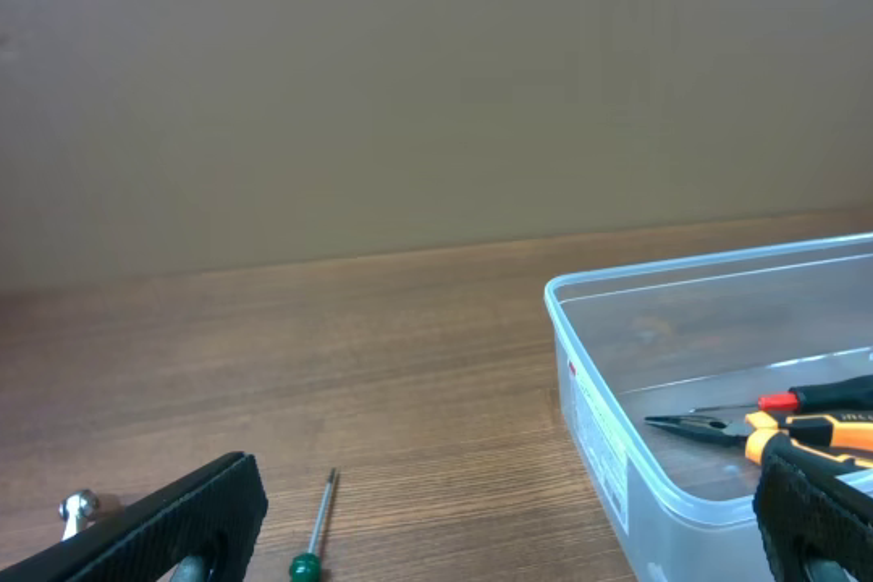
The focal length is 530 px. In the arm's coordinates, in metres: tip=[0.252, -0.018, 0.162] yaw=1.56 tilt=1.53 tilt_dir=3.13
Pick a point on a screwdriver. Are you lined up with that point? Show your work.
Screwdriver: at (865, 393)
Where the gripper would land, going straight down: below the image
Gap right in the image ≈ 0.226 m
Gap up in the image ≈ 0.199 m
Image right, in the arm's axes = (cos(yaw), sin(yaw)) = (cos(1.56), sin(1.56)) = (0.011, 1.000)
Image up, in the arm's axes = (-sin(yaw), cos(yaw)) = (-1.000, 0.011)
Move = gap right × image right + gap up × image up = 0.226 × (0.011, 1.000) + 0.199 × (-1.000, 0.011) = (-0.197, 0.228) m
Goal = tip + move = (0.252, -0.018) + (-0.197, 0.228) = (0.055, 0.210) m
Distance to move = √((-0.197)² + 0.228²) = 0.301 m
Lined up (within 0.02 m)? 0.301 ≥ 0.02, so no
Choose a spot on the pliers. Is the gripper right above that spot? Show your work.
Pliers: at (765, 430)
Where the gripper would land, going straight down: below the image
Gap right in the image ≈ 0.146 m
Gap up in the image ≈ 0.168 m
Image right, in the arm's axes = (cos(yaw), sin(yaw)) = (cos(1.56), sin(1.56)) = (0.011, 1.000)
Image up, in the arm's axes = (-sin(yaw), cos(yaw)) = (-1.000, 0.011)
Move = gap right × image right + gap up × image up = 0.146 × (0.011, 1.000) + 0.168 × (-1.000, 0.011) = (-0.166, 0.148) m
Goal = tip + move = (0.252, -0.018) + (-0.166, 0.148) = (0.086, 0.130) m
Distance to move = √((-0.166)² + 0.148²) = 0.222 m
Lined up (within 0.02 m)? 0.222 ≥ 0.02, so no
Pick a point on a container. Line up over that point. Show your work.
Container: at (718, 328)
Where the gripper would land, going straight down: below the image
Gap right in the image ≈ 0.141 m
Gap up in the image ≈ 0.248 m
Image right, in the arm's axes = (cos(yaw), sin(yaw)) = (cos(1.56), sin(1.56)) = (0.011, 1.000)
Image up, in the arm's axes = (-sin(yaw), cos(yaw)) = (-1.000, 0.011)
Move = gap right × image right + gap up × image up = 0.141 × (0.011, 1.000) + 0.248 × (-1.000, 0.011) = (-0.246, 0.144) m
Goal = tip + move = (0.252, -0.018) + (-0.246, 0.144) = (0.006, 0.126) m
Distance to move = √((-0.246)² + 0.144²) = 0.285 m
Lined up already (within 0.02 m)? 0.285 ≥ 0.02, so no
